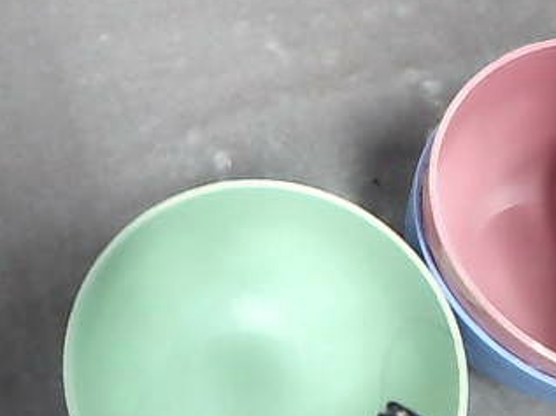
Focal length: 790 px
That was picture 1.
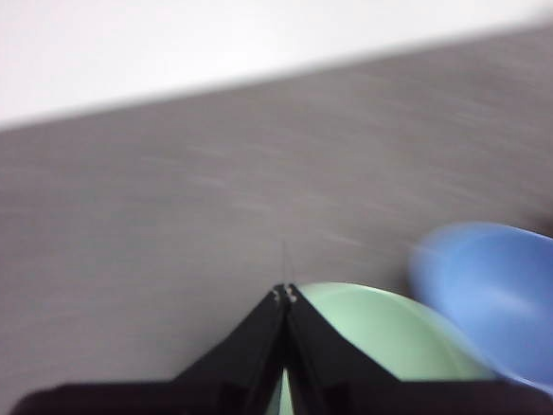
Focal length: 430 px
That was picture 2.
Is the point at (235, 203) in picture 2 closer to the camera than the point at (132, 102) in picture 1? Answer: No.
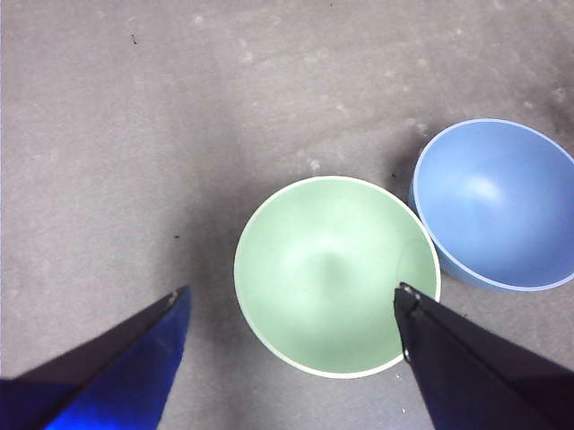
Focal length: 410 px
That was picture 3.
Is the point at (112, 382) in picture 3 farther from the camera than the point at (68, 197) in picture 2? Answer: No.
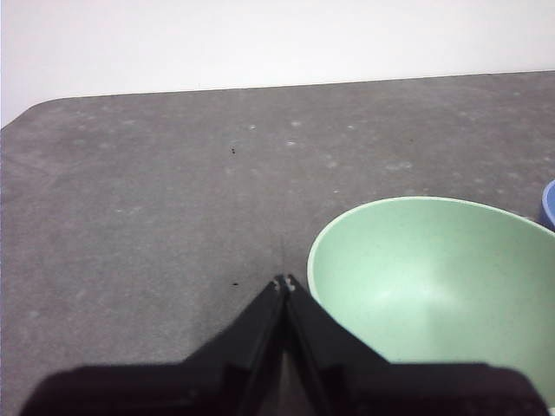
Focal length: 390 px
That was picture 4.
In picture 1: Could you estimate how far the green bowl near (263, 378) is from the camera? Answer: 359 mm.
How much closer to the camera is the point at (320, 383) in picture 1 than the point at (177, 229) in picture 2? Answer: 156 mm.
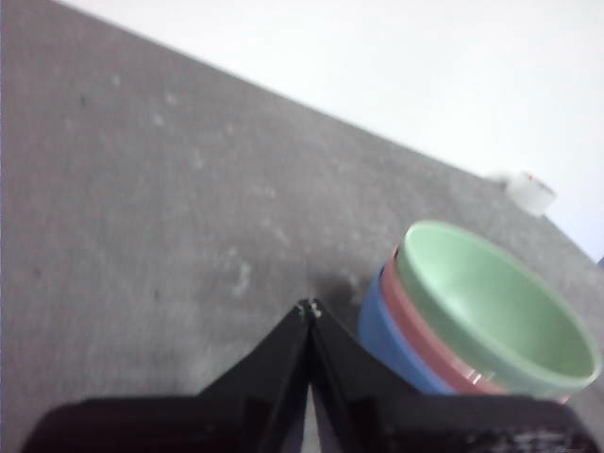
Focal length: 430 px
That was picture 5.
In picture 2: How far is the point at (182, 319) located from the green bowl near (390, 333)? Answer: 197 mm.
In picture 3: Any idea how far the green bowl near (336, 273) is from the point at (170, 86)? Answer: 279 mm.
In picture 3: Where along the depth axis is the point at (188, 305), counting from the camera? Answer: 119 mm.
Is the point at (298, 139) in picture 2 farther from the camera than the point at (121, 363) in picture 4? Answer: Yes.
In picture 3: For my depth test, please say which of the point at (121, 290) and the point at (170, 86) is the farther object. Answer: The point at (170, 86).
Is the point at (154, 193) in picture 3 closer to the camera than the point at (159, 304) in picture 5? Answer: No.
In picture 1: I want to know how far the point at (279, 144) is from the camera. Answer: 431 mm.
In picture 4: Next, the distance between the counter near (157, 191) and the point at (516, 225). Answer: 342 mm.
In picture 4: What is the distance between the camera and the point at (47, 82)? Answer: 717 mm.
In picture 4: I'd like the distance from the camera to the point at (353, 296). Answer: 254 mm.
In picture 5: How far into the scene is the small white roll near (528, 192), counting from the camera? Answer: 1052 mm.
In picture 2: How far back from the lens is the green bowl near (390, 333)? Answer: 329 mm.
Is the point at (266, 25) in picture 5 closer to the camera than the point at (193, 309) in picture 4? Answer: No.
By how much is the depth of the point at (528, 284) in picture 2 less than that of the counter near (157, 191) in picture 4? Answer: 59 mm.
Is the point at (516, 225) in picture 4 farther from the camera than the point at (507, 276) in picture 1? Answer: No.
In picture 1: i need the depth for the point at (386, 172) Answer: 432 mm.
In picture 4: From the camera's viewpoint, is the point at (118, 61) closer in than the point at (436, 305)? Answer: No.
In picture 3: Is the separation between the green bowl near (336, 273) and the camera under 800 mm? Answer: Yes.
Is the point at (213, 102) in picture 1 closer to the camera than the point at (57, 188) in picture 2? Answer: Yes.
